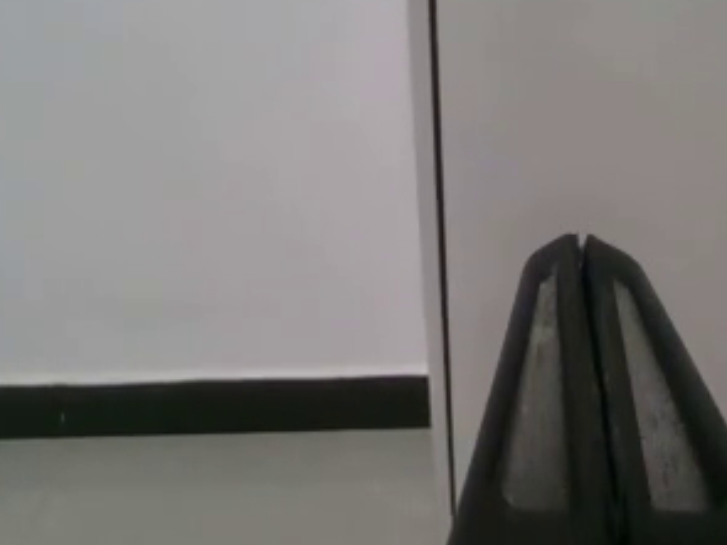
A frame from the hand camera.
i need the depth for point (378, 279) Approximately 69.8 cm.
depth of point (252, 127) Approximately 62.6 cm.
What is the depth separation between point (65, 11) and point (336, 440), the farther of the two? Approximately 19.7 cm.
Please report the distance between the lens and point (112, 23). Approximately 59.1 cm.
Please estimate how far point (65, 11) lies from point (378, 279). Approximately 29.5 cm.
